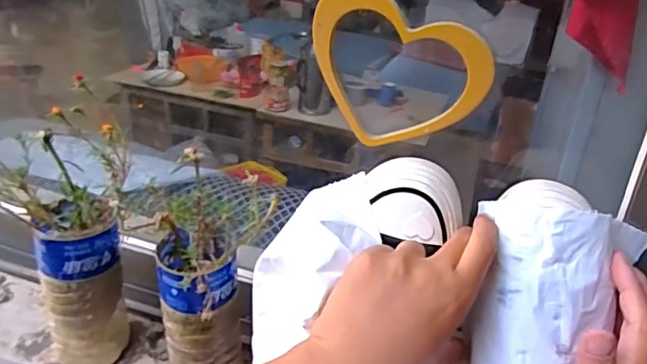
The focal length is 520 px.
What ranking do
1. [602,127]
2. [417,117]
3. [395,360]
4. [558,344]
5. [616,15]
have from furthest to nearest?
[417,117] → [602,127] → [616,15] → [558,344] → [395,360]

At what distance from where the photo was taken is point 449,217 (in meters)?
0.371

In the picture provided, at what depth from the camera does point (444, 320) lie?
0.995ft

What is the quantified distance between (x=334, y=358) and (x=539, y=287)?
0.147 metres

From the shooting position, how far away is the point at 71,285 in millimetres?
489

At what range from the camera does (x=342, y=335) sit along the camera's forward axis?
0.975ft

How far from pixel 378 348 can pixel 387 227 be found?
0.347ft

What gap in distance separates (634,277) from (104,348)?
474 mm

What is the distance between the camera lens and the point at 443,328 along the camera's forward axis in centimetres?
30.4

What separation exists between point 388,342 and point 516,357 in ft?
0.336

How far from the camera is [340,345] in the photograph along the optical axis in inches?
11.55

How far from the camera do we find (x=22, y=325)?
597 mm

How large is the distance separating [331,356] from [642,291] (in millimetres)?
211

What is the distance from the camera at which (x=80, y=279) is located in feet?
1.598

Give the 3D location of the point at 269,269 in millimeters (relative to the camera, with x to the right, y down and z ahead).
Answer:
(-35, 59, 367)

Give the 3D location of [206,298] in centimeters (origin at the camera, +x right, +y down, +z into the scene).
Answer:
(-8.8, 8.9, 42.6)

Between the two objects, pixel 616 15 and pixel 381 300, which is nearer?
pixel 381 300

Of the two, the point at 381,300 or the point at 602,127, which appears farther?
the point at 602,127

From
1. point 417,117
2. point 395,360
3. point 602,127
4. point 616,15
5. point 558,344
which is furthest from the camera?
point 417,117

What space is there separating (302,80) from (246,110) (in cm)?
42.7

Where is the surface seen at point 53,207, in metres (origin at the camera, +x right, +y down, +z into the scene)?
(-0.232, 0.021, 0.492)

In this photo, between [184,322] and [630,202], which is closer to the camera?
[630,202]

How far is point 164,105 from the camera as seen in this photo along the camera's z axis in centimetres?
284.6
